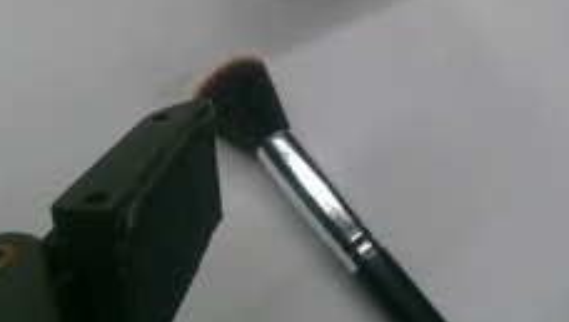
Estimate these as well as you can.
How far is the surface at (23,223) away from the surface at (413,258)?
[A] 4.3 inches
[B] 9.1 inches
[A] 4.3 inches
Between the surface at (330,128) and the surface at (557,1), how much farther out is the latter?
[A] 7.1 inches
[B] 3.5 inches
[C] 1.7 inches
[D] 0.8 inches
[C] 1.7 inches
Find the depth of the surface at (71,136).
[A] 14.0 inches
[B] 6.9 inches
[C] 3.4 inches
[B] 6.9 inches
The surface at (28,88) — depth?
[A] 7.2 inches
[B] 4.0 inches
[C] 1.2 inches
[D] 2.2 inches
[A] 7.2 inches
